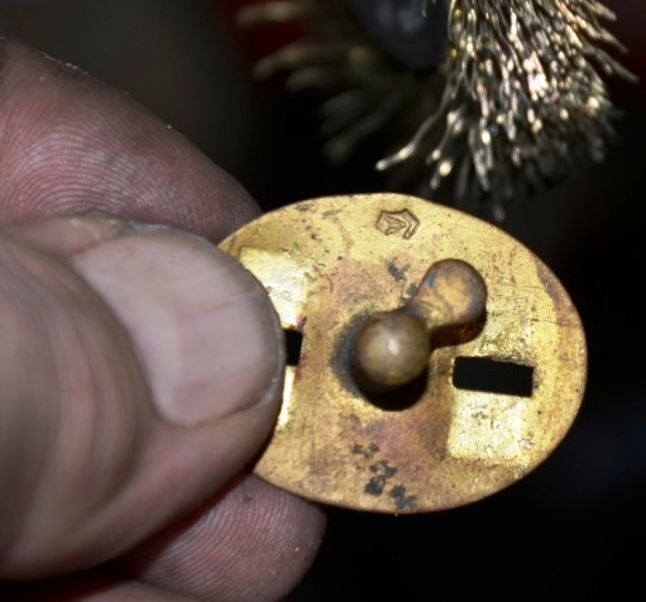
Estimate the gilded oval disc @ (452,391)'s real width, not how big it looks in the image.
roughly 2.5 centimetres

